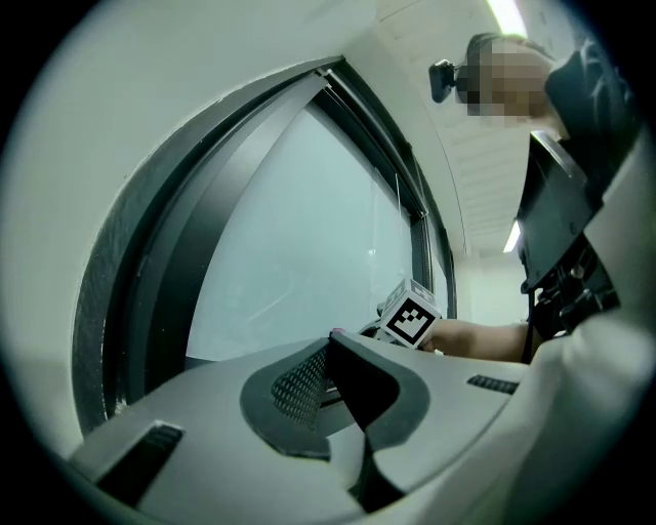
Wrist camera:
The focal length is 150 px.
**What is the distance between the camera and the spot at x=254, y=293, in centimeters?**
Roughly 21.1 centimeters from the viewpoint.

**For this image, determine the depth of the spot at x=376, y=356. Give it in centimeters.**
Its depth is about 7.4 centimeters.

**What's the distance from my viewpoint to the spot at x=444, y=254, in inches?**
Looks like 84.4 inches.

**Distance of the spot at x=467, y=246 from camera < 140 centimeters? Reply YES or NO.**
NO

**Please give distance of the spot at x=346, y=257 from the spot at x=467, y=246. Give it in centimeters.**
About 344.7 centimeters.

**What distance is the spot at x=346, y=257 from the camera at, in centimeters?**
Somewhere near 37.7 centimeters.

